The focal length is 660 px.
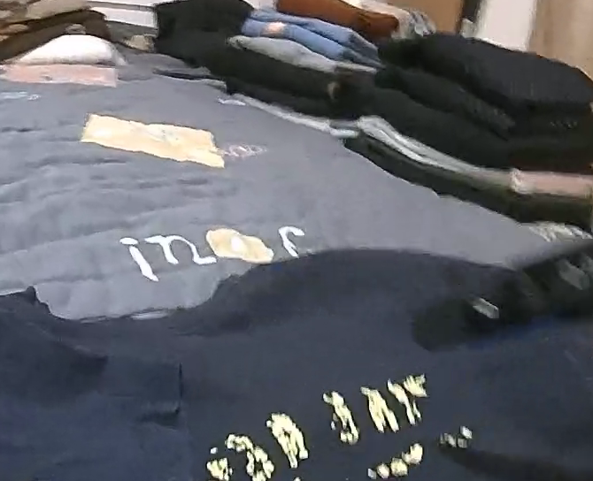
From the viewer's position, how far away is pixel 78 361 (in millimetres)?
306

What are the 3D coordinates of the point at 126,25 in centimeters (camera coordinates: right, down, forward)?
(-45.3, -61.3, 174.0)

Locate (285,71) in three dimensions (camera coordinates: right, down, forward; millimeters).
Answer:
(-14, -327, 1252)

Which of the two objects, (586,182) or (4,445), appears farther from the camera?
(586,182)

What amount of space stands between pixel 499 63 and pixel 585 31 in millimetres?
1076

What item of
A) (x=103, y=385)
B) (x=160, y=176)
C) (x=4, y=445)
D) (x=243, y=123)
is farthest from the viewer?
(x=243, y=123)

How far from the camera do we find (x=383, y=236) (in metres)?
0.694

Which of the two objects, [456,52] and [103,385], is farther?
[456,52]

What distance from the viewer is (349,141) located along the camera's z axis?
1.118m

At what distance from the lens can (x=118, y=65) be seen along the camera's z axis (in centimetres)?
148.6

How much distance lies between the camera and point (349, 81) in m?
1.121

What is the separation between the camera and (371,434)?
334mm

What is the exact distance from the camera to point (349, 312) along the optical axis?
44.5 cm

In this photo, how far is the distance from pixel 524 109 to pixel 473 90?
0.270 ft

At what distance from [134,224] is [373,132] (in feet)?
1.898

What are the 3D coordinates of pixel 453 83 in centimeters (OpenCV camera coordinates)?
(23.2, -23.0, 93.0)

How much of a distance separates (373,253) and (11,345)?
0.300m

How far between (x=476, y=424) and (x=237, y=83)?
1.103 m

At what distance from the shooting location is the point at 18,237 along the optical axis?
1.624 feet

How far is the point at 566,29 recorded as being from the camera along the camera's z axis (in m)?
1.803

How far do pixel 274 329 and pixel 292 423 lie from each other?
0.346 feet

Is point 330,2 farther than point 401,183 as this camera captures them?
Yes

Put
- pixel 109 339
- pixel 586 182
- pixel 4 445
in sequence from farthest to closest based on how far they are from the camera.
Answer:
pixel 586 182 → pixel 109 339 → pixel 4 445
